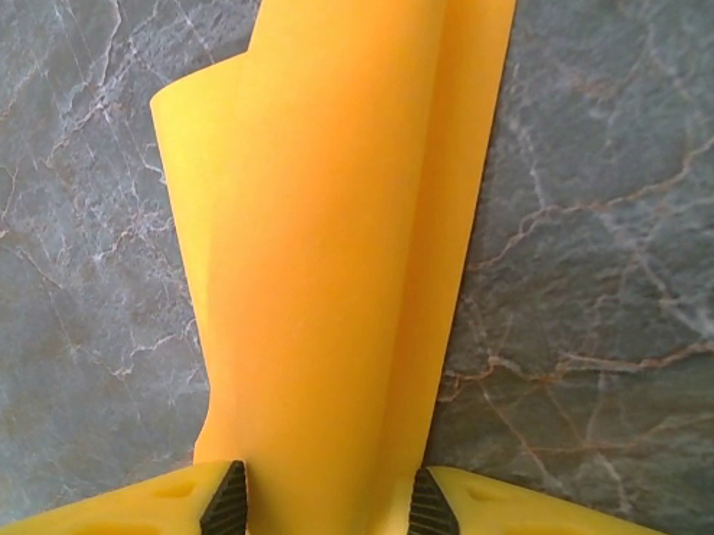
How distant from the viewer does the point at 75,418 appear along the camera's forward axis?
17.3cm

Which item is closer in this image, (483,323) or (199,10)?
(483,323)

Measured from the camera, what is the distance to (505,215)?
7.4 cm

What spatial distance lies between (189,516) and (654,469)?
0.057 m

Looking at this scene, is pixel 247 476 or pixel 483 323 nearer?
pixel 483 323

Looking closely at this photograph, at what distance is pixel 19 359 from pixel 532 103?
0.193 metres

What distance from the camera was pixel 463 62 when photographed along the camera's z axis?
7.2cm

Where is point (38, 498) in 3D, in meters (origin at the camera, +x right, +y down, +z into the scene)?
(-0.124, 0.090, 0.211)

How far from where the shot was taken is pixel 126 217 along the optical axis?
129 mm

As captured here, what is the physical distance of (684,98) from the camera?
0.197 ft

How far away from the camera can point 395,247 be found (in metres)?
0.081

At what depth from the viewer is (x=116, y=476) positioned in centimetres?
16.4

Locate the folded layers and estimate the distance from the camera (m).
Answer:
(326, 221), 0.084 m

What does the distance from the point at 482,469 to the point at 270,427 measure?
0.036 metres

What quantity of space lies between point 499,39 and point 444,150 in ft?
0.049

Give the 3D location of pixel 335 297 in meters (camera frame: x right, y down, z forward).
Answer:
(-0.003, 0.005, 0.086)

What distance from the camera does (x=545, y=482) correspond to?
0.079 m

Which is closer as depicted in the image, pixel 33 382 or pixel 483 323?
pixel 483 323
